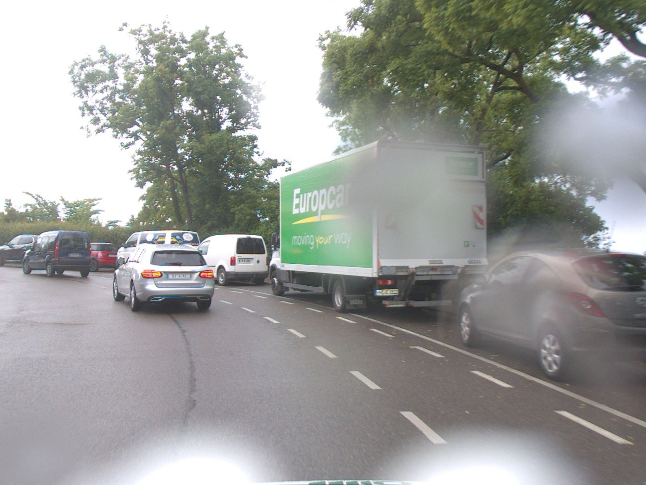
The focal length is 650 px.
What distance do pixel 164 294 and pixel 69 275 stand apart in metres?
16.0

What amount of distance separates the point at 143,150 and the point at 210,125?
461 cm

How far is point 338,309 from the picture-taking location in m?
15.1

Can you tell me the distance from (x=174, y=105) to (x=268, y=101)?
5.27 meters

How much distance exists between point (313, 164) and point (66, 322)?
21.7 ft

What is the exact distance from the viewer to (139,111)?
3461cm

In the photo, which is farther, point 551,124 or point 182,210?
point 182,210

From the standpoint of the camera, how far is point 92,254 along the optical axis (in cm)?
2662

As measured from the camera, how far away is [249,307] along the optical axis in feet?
51.1

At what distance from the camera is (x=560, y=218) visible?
53.1 ft

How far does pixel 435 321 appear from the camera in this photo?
43.4ft

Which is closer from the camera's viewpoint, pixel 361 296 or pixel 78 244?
pixel 361 296

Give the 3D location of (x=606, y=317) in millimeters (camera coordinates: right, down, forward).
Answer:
(3159, 798, 7262)

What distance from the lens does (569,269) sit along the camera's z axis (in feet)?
25.4

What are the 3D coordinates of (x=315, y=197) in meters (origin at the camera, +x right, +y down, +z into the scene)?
(-0.19, -1.05, 15.88)

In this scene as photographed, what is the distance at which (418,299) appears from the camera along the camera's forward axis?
13.5 metres

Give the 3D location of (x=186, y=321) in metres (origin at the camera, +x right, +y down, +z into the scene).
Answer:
(-2.84, 1.56, 13.58)

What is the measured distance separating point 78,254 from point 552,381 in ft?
73.9

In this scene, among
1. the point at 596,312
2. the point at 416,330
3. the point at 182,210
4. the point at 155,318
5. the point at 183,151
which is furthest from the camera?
the point at 182,210

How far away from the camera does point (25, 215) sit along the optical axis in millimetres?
47034

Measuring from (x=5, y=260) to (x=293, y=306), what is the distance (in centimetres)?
2779

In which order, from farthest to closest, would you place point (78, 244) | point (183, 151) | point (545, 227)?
point (183, 151)
point (78, 244)
point (545, 227)

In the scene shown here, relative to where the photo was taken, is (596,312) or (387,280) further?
(387,280)
